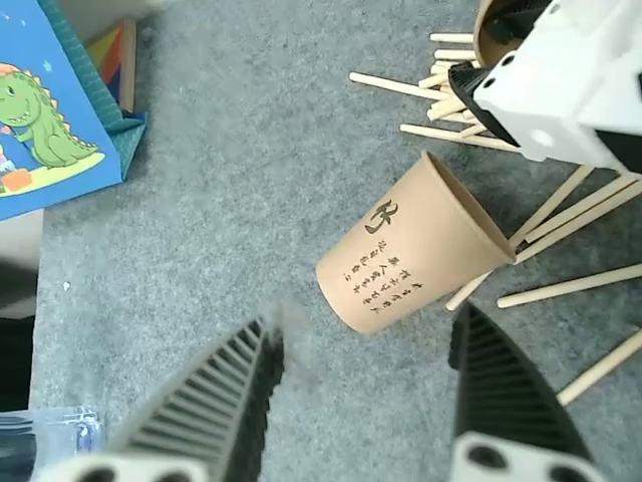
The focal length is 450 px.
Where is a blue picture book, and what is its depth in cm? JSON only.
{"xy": [67, 141], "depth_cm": 40.8}
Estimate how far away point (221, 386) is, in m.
0.10
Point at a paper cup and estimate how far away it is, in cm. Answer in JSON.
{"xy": [426, 240], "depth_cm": 21.3}
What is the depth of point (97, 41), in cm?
49.6
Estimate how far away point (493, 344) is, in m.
0.11
